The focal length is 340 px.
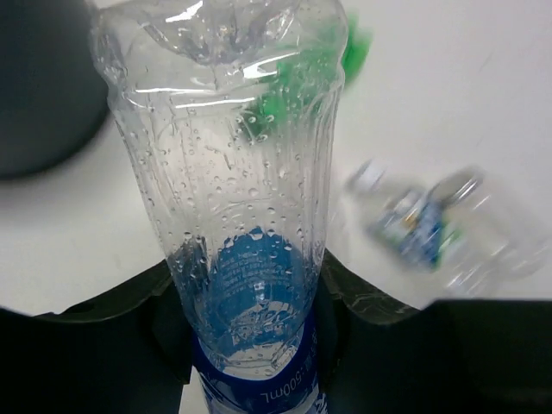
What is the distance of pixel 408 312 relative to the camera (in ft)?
0.245

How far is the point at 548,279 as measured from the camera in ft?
1.476

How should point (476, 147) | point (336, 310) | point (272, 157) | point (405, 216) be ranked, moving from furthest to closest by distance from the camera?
point (476, 147) > point (272, 157) > point (405, 216) > point (336, 310)

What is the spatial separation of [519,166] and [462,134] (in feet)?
0.306

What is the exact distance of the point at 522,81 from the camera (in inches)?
17.63

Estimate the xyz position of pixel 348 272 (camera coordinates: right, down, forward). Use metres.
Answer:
(0.024, 0.019, 0.102)

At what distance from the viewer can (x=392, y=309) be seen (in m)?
0.075

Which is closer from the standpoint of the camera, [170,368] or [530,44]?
[170,368]

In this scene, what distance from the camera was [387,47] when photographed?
16.46 inches

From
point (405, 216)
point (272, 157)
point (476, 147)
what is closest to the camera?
point (405, 216)

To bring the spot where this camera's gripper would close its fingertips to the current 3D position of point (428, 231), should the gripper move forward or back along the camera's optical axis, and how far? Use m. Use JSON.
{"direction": "forward", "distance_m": 0.202}

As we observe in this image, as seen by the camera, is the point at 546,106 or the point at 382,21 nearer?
the point at 382,21

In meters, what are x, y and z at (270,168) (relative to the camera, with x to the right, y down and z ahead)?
(0.001, -0.049, 0.398)

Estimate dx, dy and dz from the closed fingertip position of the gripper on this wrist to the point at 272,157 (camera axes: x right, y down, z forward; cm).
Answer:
(0.8, -7.9, 24.8)

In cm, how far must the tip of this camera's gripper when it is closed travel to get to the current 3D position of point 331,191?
26.9

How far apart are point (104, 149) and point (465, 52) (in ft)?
1.512

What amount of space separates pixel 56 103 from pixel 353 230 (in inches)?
12.88

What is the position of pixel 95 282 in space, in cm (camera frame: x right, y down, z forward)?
(-18.7, 7.8, 36.2)

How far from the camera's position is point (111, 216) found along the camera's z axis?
36.5 centimetres

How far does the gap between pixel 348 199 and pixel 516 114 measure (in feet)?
0.862

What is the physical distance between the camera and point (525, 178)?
17.59 inches

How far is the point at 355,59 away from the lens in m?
0.377

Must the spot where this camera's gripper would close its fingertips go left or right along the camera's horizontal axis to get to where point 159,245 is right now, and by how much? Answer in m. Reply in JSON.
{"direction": "left", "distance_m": 0.116}

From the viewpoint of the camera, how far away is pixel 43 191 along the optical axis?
355mm

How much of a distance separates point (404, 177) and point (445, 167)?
2.28 inches

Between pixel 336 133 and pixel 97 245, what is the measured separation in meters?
0.300
